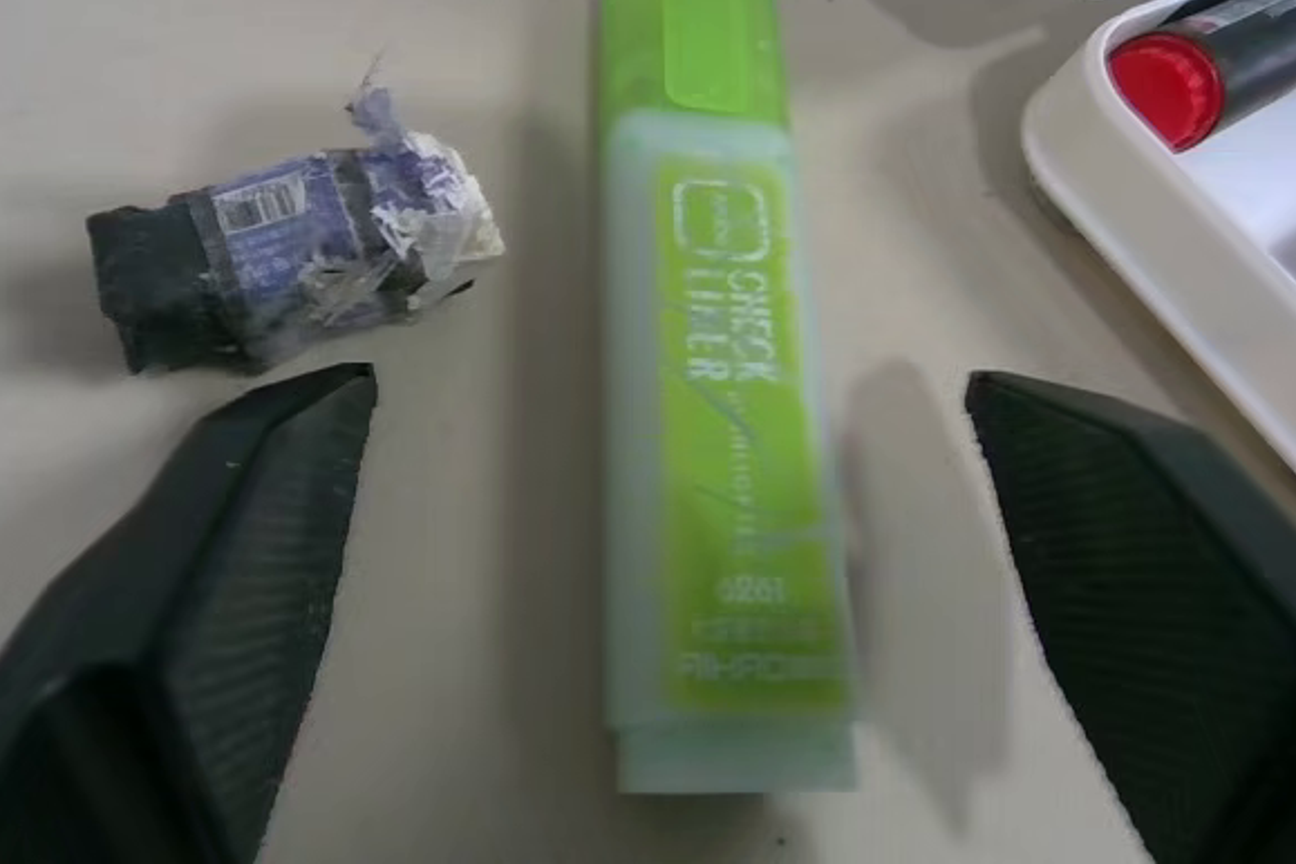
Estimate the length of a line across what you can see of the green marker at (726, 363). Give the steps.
Physical size ≈ 2.2 cm
Opposite edges: (606, 364), (810, 363)
Apparent size = √((810 − 606)² + (364 − 363)²) = 204 px
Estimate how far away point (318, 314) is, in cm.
9.9
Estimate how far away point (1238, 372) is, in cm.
11.1
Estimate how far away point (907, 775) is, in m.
0.092
